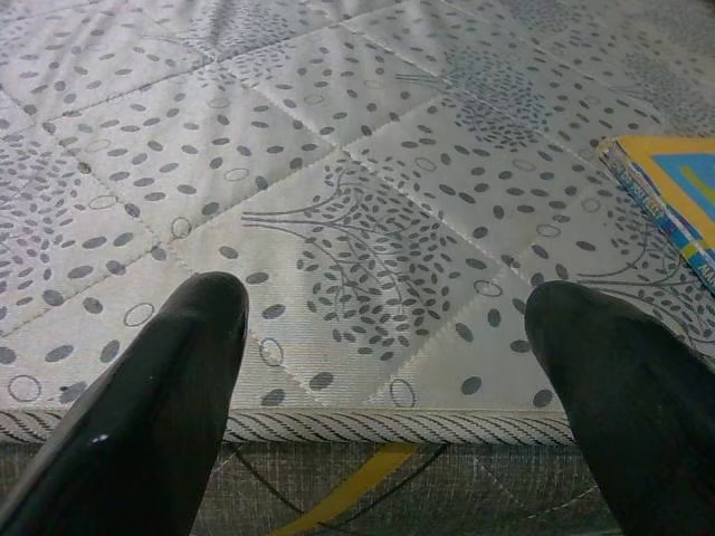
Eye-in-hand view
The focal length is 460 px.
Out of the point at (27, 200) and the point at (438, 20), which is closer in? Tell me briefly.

That's the point at (27, 200).

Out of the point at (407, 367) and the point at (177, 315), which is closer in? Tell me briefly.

That's the point at (177, 315).

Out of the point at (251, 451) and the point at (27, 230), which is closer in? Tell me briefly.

That's the point at (251, 451).

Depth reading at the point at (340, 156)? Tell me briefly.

It's roughly 0.17 m from the lens.

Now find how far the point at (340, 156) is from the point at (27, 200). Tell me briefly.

Roughly 0.10 m.

